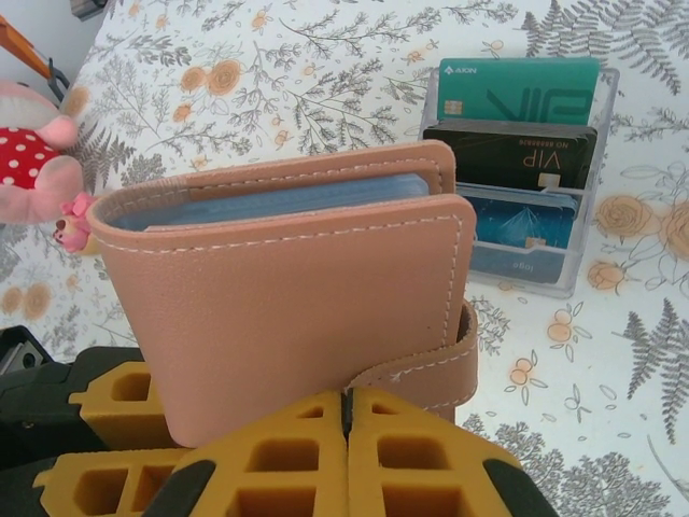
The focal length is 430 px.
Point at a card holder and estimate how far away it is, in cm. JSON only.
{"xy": [256, 315], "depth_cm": 8.3}
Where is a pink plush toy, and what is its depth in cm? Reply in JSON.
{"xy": [39, 180], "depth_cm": 41.1}
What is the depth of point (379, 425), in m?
0.073
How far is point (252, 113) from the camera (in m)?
0.396
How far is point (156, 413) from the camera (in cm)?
11.4
